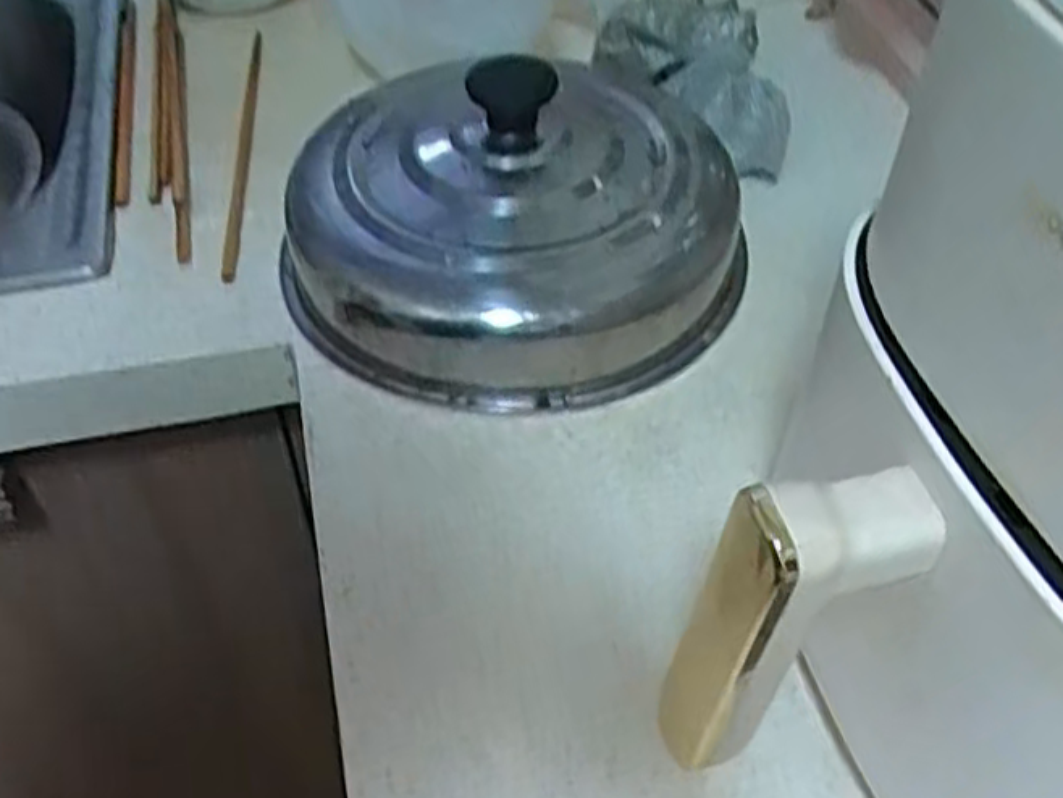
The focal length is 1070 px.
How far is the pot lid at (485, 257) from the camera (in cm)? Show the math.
Opposite edges: (279, 254), (746, 251)
Physical size ≈ 25.8 cm
Size in pixels = √((746 - 279)² + (254 - 251)²) = 467 px
Distance from the camera = focal length · physical size / size in pixels = 1070 · 25.8 / 467 = 59.1 cm
